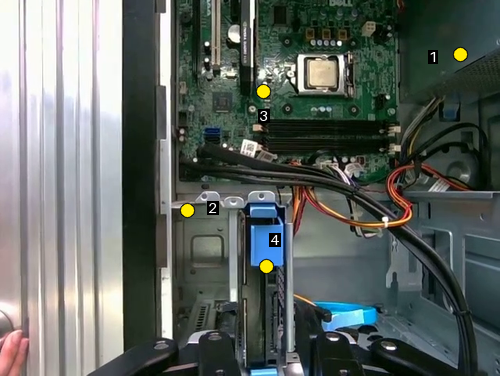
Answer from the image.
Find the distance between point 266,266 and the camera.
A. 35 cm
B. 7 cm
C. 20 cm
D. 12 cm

C

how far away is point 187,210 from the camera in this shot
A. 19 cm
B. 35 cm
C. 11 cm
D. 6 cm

B

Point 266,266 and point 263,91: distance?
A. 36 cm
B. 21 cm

B

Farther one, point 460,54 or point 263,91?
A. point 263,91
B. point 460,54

A

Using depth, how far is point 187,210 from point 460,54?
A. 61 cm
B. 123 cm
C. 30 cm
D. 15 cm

C

